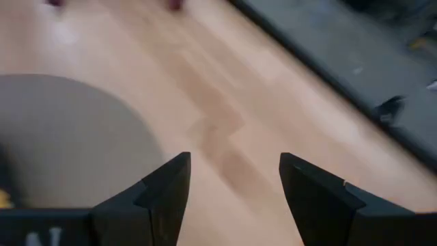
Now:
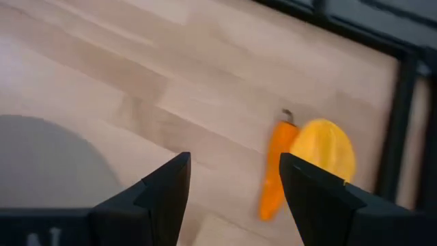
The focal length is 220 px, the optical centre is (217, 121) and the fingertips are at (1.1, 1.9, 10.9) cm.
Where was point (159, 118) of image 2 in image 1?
[226, 148]
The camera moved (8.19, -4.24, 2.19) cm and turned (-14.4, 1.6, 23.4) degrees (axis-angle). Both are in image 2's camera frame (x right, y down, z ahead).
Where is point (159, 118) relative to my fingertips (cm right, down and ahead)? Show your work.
Match in image 1: (226, 148)
Lens distortion: small
Without the rotation = (226, 148) rotated by (14.4, -1.6, -23.4) degrees = (219, 89)
Disparity in x = 219 - 159 = 60 px
Pixels from centre = 219 - 217 = 2 px
Depth = (focal length * move right - pixels from centre * move ahead) / disparity = (220 * 8.19 - 2 * 2.19) / 60 = (1801.8 - 4.38) / 60 = 1797.42 / 60 = 30.0 cm
Right of the camera = (x - centre x) * depth / focal length = (159 - 217) * 30.0 / 220 = -7.9 cm
Down from the camera = (y - centre y) * depth / focal length = (118 - 121) * 30.0 / 220 = -0.4 cm
Offset = (right, down, depth) - fingertips = (-7.9, -0.4, 30.0) - (1.1, 1.9, 10.9) = (-9.0, -2.3, 19.1) cm
Would the fingertips close on that exact spot? no
